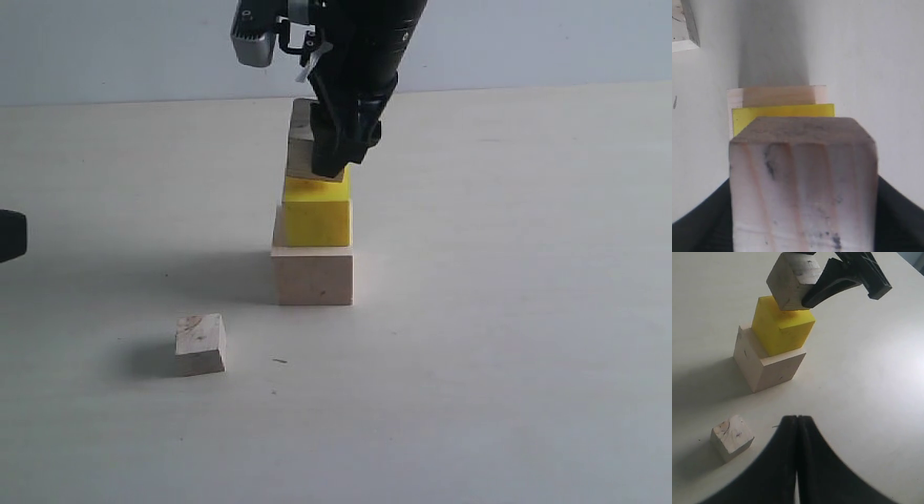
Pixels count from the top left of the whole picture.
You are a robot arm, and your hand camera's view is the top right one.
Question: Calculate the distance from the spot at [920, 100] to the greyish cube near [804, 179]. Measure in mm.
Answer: Estimated: 292 millimeters.

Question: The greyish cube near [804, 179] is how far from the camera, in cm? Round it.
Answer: Its depth is about 8 centimeters.

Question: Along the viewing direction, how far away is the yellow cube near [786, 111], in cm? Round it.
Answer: Roughly 16 centimeters from the viewpoint.

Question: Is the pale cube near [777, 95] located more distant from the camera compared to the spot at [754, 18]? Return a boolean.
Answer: false

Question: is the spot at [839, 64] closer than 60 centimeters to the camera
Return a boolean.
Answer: true

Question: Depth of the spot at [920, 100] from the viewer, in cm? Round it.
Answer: Roughly 32 centimeters.

